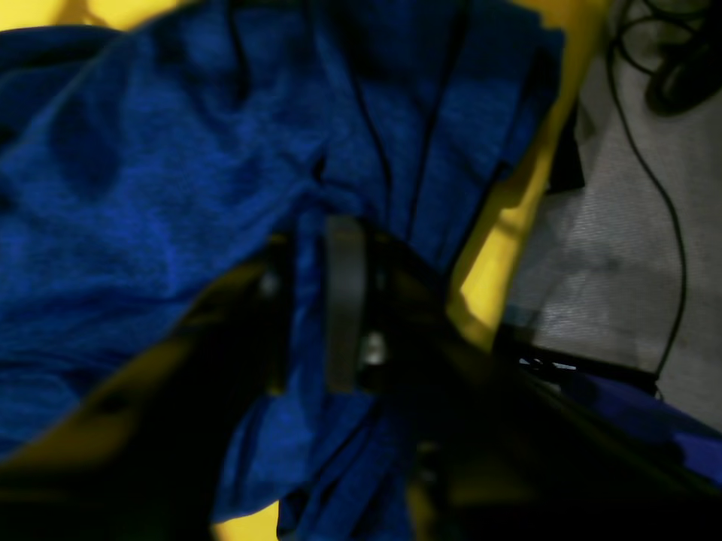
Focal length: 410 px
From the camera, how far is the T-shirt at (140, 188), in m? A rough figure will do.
0.14 meters from the camera.
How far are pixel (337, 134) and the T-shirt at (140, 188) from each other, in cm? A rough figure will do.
Best guess: 7 centimeters.
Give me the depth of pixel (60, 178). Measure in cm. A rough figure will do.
About 13 centimeters from the camera.
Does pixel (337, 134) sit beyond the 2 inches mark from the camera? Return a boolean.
True
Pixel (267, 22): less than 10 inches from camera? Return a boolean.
True
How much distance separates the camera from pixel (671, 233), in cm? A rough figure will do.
Roughly 88 centimeters.
